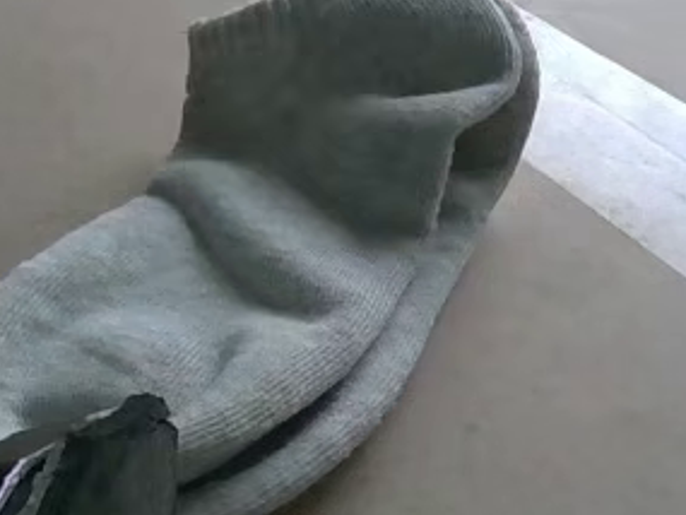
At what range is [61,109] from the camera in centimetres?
29.3

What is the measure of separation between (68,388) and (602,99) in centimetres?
17.3

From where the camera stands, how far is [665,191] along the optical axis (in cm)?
23.8

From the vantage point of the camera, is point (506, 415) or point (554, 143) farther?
point (554, 143)

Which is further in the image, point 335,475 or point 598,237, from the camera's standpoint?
point 598,237

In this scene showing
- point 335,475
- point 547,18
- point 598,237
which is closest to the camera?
point 335,475

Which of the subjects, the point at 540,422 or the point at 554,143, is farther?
the point at 554,143

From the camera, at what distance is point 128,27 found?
32.8 cm

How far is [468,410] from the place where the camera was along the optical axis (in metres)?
0.191

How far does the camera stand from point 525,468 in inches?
7.02

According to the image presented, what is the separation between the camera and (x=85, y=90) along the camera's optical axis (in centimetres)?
30.0

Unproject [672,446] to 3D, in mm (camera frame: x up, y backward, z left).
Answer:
(-37, -179, -65)

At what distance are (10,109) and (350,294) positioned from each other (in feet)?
0.490

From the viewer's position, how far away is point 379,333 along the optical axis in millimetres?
199

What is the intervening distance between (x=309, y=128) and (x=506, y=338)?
7.0 cm

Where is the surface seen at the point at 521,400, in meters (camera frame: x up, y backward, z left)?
(-0.030, -0.191, -0.037)

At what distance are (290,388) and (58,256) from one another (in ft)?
0.205

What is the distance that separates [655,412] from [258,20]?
13.2cm

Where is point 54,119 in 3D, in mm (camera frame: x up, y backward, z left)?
(40, -289, 85)

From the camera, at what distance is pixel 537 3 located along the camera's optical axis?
0.319 metres

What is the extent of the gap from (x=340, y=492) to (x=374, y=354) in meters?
0.030

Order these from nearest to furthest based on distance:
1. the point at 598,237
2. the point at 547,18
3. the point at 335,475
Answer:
the point at 335,475, the point at 598,237, the point at 547,18

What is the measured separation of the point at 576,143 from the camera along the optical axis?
0.844 ft
